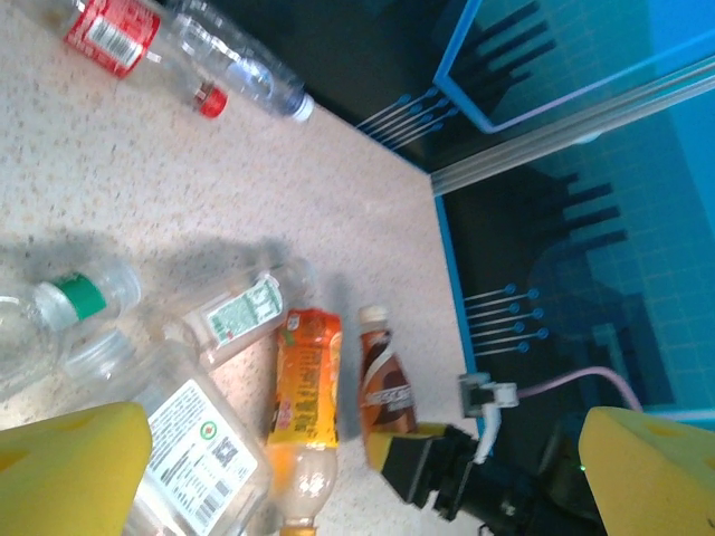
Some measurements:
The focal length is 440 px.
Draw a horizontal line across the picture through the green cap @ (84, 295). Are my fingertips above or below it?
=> below
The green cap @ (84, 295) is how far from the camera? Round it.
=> 26cm
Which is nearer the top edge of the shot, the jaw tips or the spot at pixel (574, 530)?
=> the jaw tips
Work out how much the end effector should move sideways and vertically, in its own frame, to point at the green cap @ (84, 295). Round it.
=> left: 17cm / down: 6cm
